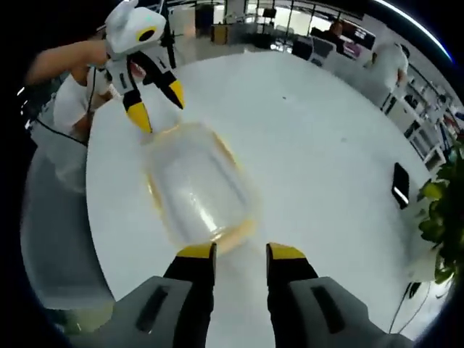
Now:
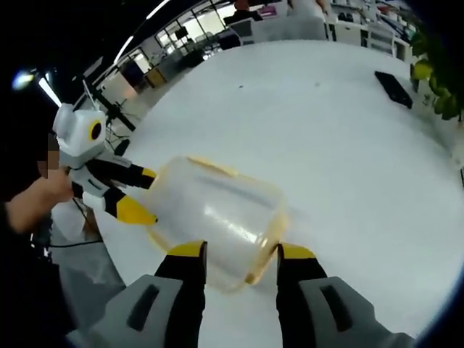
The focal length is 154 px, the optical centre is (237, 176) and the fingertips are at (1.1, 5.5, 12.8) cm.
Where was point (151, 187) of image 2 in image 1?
[164, 133]
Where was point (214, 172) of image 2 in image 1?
[224, 156]
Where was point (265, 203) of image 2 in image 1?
[242, 199]
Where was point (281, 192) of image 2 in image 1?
[261, 201]
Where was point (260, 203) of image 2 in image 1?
[238, 197]
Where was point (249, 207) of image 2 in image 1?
[228, 196]
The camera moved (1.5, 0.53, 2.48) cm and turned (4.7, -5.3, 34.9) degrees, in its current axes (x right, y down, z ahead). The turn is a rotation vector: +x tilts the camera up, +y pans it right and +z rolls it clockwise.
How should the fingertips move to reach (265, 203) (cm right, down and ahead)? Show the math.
In image 1: (242, 199)
Lens distortion: small
Without the rotation = (242, 199) rotated by (-4.7, 5.3, -34.9) degrees = (272, 200)
Disparity in x = 272 - 265 = 7 px, too small to triangulate
Estimated depth ≈ 18.6 cm
Right of the camera = (x - centre x) * depth / focal length = (265 - 237) * 18.6 / 154 = 3.4 cm
Down from the camera = (y - centre y) * depth / focal length = (203 - 176) * 18.6 / 154 = 3.3 cm
From the fingertips = (right, down, depth) - fingertips = (3.4, 3.3, 18.6) - (1.1, 5.5, 12.8) = (2.3, -2.2, 5.8) cm
Would closing now pinch that exact spot? no
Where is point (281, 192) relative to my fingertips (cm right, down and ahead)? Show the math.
In image 1: (261, 201)
Lens distortion: small
Without the rotation = (261, 201) rotated by (-4.7, 5.3, -34.9) degrees = (290, 191)
Disparity in x = 290 - 281 = 9 px, too small to triangulate
Estimated depth ≈ 20.1 cm
Right of the camera ≈ 5.9 cm
Down from the camera ≈ 2.1 cm
From the fingertips = (right, down, depth) - fingertips = (5.9, 2.1, 20.1) - (1.1, 5.5, 12.8) = (4.8, -3.4, 7.3) cm
Would closing now pinch that exact spot? no
